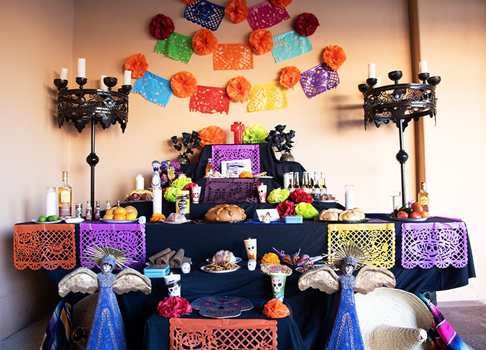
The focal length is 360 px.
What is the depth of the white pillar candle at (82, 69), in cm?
316.0
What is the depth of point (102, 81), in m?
3.73
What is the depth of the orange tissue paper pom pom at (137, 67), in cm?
374.8
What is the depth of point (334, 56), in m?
3.69
